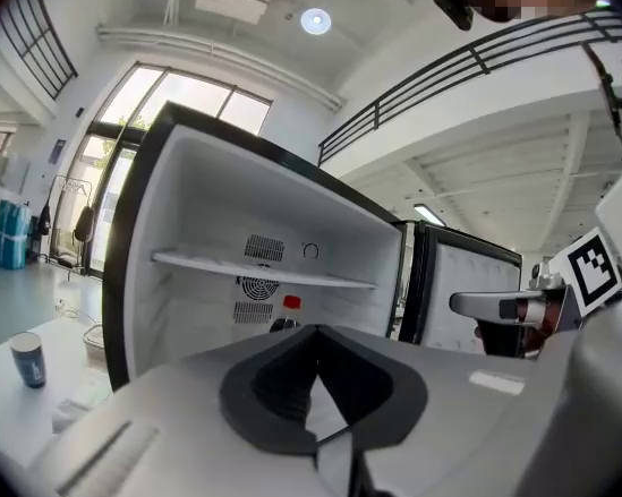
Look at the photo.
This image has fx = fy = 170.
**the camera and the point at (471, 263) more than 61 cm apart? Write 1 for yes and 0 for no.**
0

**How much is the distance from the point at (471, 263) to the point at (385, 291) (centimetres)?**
Around 21.1 cm.

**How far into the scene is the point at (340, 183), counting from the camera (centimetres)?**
About 21.5 cm.

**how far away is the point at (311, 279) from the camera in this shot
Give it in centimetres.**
Close to 24.9 cm.

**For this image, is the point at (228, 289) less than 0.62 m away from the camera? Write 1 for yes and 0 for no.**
1

